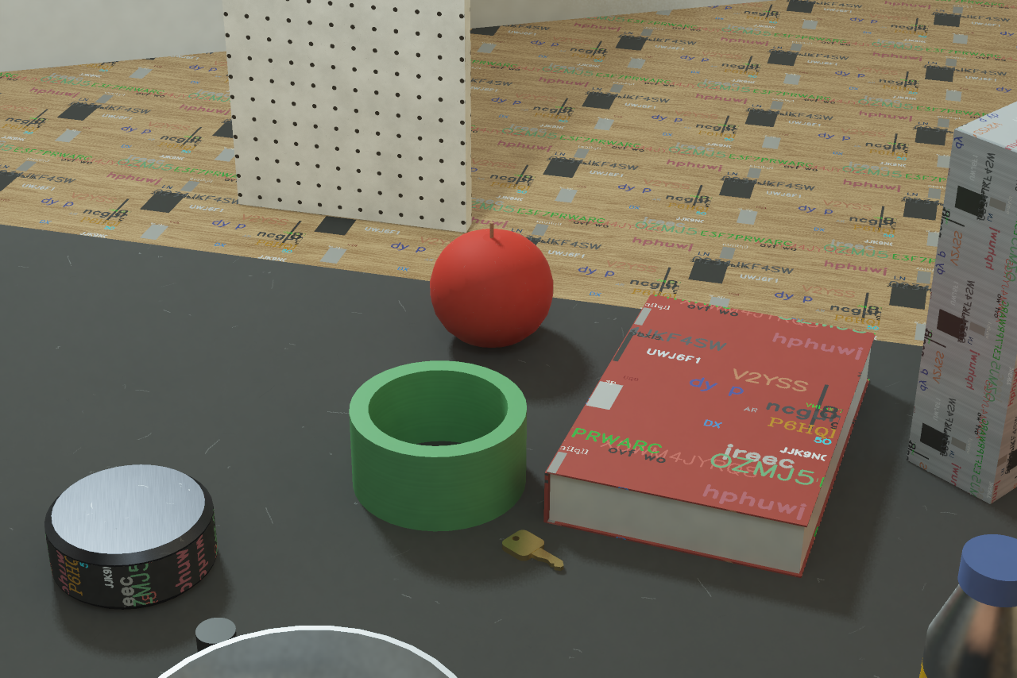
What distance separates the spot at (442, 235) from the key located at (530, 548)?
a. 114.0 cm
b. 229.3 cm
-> b
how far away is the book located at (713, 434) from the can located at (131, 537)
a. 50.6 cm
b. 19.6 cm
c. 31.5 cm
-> c
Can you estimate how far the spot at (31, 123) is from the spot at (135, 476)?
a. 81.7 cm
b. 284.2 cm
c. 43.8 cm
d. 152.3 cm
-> b
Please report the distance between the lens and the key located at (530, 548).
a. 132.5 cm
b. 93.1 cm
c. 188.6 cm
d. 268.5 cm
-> b
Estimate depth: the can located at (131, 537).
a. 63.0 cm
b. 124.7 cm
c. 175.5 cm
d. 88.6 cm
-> d
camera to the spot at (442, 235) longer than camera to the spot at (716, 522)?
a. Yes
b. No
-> a
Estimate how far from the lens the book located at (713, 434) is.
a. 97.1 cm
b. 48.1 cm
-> a
